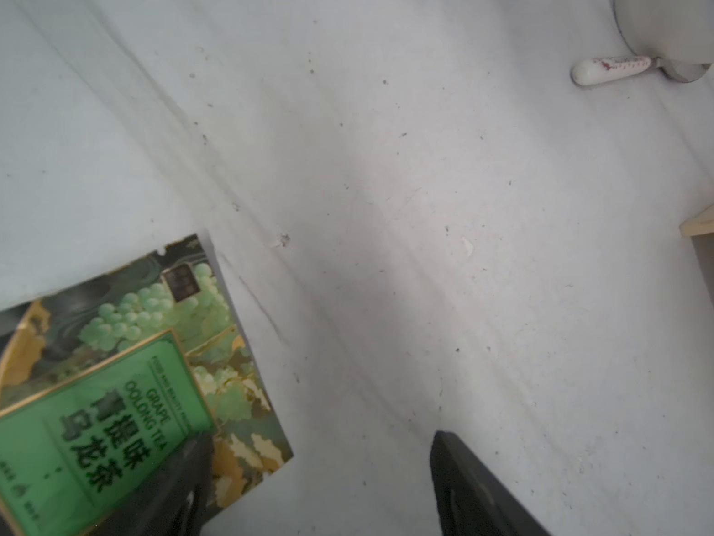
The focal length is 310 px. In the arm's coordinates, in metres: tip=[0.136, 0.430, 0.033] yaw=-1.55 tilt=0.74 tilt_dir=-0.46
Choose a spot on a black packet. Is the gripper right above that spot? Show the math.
Black packet: pixel (123, 379)
Spot straight below the gripper: (306, 433)
Offset right in the image: about -0.058 m
Offset up in the image: about 0.020 m
Image right, in the arm's axes = (cos(yaw), sin(yaw)) = (cos(-1.55), sin(-1.55)) = (0.021, -1.000)
Image up, in the arm's axes = (-sin(yaw), cos(yaw)) = (1.000, 0.021)
Move = offset right * image right + offset up * image up = -0.058 * (0.021, -1.000) + 0.020 * (1.000, 0.021) = (0.019, 0.058) m
New position = tip + move = (0.136, 0.430) + (0.019, 0.058) = (0.155, 0.488) m
Distance to move = sqrt(0.019^2 + 0.058^2) = 0.061 m
Lined up (within 0.02 m)? 0.061 >= 0.02, so no
